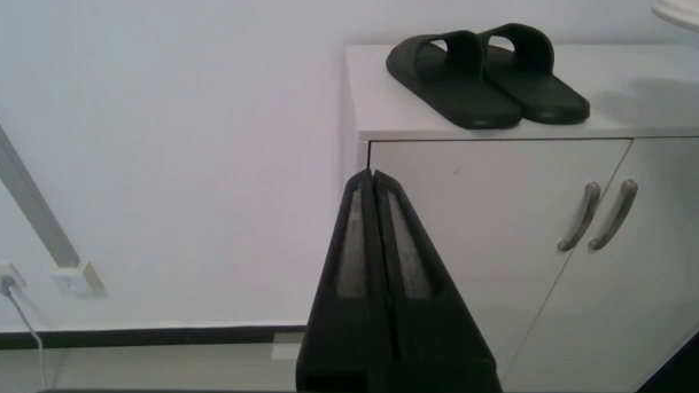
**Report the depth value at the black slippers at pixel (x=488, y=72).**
32.8 centimeters from the camera.

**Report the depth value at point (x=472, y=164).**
28.4 centimeters.

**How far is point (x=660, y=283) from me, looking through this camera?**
About 40.1 centimeters from the camera.

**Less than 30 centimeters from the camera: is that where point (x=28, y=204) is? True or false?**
false

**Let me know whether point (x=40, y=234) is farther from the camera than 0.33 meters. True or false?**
true

